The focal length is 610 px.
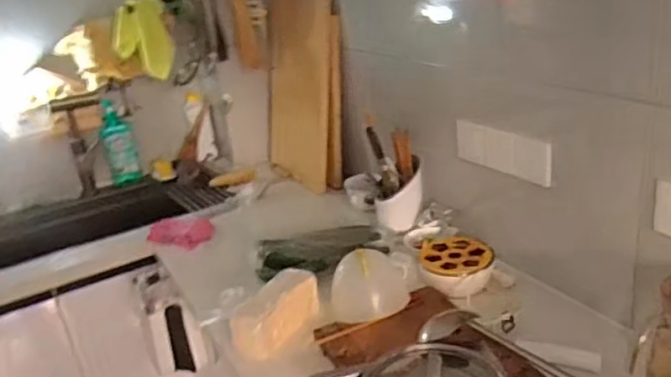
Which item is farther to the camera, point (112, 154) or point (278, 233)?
point (112, 154)

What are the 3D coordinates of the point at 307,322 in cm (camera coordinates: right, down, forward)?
(-5.2, 25.3, 115.0)

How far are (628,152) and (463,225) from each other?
511 millimetres

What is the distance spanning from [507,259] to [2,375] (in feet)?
4.500

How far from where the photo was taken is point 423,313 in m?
1.127

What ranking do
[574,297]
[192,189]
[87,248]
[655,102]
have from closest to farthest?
[655,102] → [574,297] → [87,248] → [192,189]

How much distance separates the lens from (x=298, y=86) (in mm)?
1934

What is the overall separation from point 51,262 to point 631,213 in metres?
1.445

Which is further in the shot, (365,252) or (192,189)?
(192,189)

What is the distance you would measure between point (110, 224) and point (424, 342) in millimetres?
1410

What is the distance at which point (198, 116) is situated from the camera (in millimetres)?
2100

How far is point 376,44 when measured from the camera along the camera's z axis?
7.453 feet

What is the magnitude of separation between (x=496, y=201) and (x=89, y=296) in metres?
1.175

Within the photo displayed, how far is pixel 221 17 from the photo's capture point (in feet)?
6.003

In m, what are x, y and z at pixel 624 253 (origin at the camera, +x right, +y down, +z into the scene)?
(0.488, 0.109, 1.011)

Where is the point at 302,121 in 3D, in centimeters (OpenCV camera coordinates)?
(-10.7, -22.0, 199.2)

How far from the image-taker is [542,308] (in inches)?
46.64

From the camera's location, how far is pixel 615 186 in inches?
39.11

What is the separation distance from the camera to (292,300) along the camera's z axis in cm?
112.2

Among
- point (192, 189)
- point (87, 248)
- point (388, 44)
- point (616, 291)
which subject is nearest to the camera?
point (616, 291)

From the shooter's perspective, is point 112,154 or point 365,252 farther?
point 112,154

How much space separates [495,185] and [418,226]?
200mm

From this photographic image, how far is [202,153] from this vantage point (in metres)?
2.107
